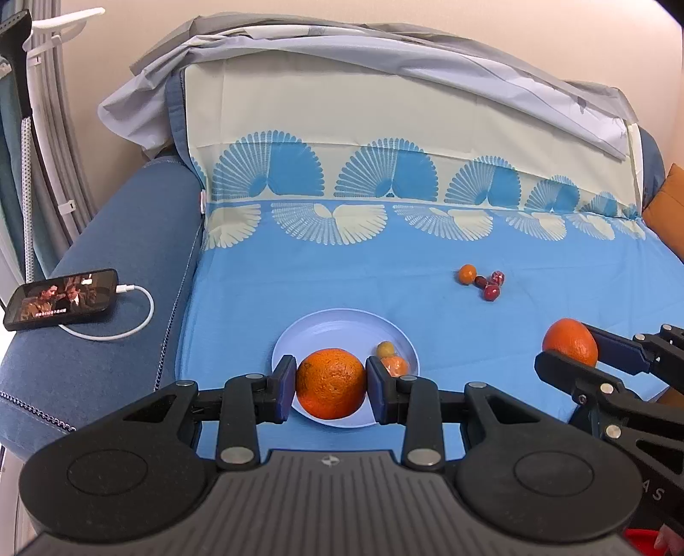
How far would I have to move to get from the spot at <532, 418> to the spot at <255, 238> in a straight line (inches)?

Somewhere around 26.4 in.

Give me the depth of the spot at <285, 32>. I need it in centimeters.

Estimated at 55.2 cm.

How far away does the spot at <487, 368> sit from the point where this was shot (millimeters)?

The depth is 441 mm.

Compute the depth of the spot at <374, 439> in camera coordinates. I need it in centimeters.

35.5 cm or so.

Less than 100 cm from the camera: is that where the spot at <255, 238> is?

Yes.

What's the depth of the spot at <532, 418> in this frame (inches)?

Its depth is about 2.7 in.

